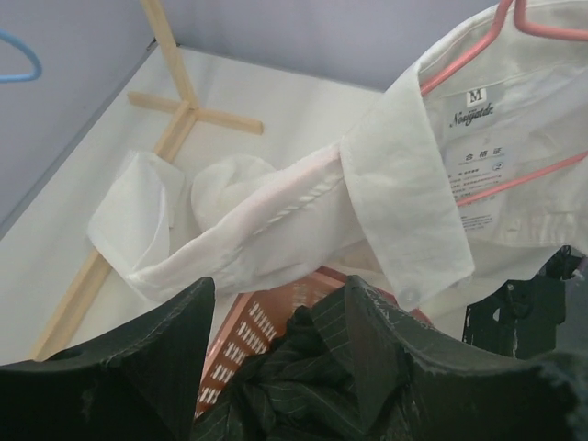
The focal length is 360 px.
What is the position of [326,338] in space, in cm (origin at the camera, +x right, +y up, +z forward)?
(2.6, -10.5, 32.6)

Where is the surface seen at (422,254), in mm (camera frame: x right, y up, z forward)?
(64, -16, 186)

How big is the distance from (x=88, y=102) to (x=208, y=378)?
0.62 m

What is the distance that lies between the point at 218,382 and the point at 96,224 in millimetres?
279

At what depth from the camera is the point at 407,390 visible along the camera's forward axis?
0.221 ft

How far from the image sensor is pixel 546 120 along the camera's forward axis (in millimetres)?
204

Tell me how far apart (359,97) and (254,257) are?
1.843 feet

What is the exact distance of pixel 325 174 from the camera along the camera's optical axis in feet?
0.59

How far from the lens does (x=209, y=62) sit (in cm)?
74.7

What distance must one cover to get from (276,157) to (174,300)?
1.744 ft

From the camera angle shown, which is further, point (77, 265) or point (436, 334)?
point (77, 265)

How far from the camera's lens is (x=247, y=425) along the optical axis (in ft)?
1.03

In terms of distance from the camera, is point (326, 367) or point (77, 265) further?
point (77, 265)

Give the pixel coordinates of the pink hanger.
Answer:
(464, 52)

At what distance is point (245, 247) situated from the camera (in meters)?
0.21

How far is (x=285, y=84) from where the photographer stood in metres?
0.71

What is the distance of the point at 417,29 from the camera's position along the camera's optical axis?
61.7 centimetres

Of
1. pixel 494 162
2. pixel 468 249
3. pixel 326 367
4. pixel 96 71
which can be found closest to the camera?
pixel 468 249
